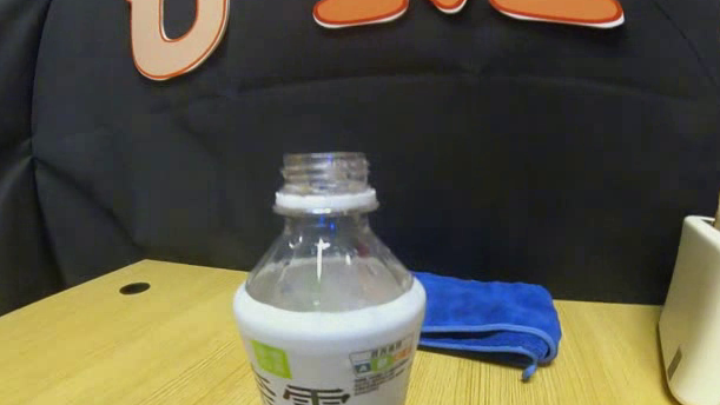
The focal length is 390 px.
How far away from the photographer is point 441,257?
0.41 m

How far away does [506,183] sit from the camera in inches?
14.41

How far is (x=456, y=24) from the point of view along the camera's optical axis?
0.34 metres

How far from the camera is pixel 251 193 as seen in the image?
19.30 inches

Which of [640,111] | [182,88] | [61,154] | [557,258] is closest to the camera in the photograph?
[640,111]

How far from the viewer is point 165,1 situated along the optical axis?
0.48 metres

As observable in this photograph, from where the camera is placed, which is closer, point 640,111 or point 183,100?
point 640,111

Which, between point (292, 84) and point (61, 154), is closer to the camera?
point (292, 84)

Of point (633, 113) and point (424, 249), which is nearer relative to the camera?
point (633, 113)

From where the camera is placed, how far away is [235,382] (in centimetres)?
26.8

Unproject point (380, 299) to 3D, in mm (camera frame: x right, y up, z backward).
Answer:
(5, -24, -81)

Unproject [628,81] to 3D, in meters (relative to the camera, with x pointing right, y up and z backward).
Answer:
(0.260, 0.150, -0.282)

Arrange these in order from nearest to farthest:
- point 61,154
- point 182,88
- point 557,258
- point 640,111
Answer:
point 640,111, point 557,258, point 182,88, point 61,154

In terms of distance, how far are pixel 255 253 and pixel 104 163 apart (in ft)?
1.25

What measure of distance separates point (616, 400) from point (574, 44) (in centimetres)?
36.2

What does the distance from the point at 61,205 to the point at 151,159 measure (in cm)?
31.3

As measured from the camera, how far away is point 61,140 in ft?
1.99

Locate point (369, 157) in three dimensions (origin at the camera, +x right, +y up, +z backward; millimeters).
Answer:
(11, 58, -417)

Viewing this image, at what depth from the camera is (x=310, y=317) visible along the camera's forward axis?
76mm

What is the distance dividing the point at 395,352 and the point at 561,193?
334 millimetres

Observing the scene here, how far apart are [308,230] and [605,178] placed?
34.8cm

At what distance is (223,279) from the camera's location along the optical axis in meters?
0.52

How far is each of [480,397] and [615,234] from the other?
0.24 m
